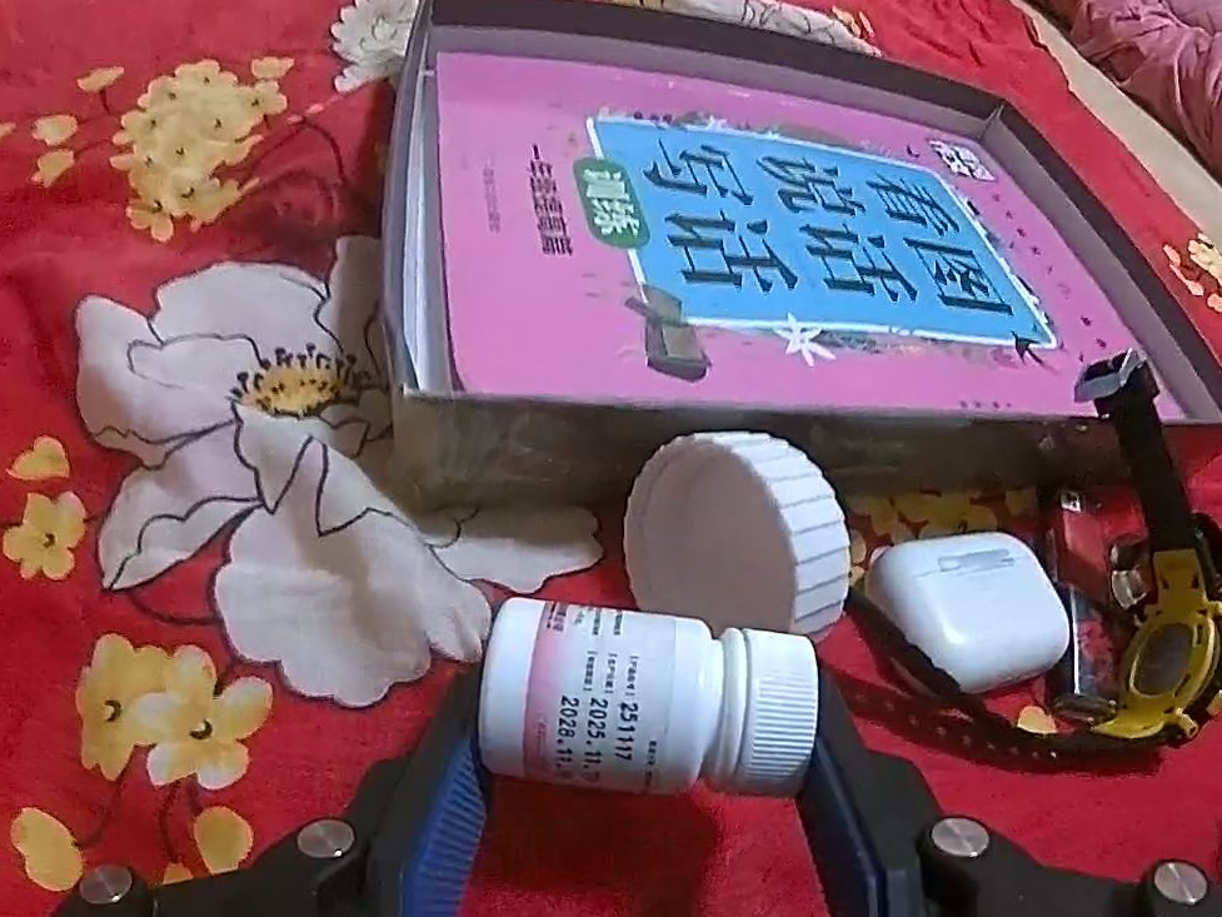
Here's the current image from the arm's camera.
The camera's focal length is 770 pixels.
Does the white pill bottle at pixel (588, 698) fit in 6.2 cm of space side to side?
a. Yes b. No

a

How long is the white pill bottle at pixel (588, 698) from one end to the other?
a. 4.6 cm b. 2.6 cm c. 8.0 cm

a

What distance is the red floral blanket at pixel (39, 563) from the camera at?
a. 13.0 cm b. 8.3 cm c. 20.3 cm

a

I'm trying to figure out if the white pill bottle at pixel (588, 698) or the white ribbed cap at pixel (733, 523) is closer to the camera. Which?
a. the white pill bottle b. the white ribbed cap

a

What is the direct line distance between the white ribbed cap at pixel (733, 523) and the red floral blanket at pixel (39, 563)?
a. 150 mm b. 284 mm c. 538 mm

a

